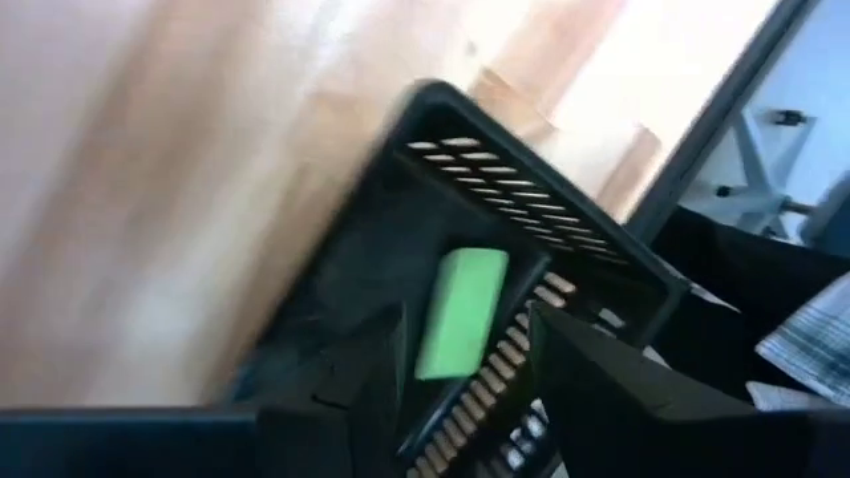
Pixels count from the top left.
To line up on the black slotted basket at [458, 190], the camera view shows the gripper should go up.
The left/right displacement of the bright green block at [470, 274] relative to the tool tip is 0.5 cm right.
The bright green block has a depth from the camera of 15.9 cm.
